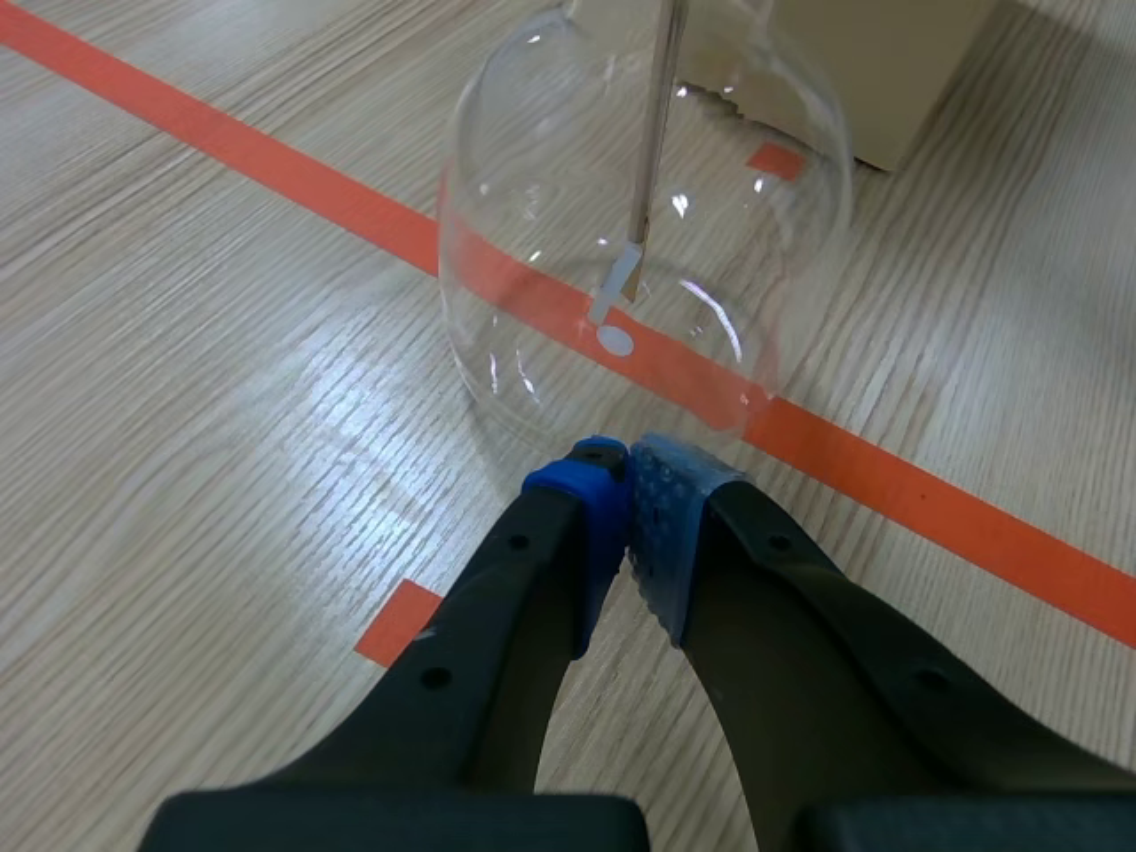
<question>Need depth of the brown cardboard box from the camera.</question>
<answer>23.1 centimetres</answer>
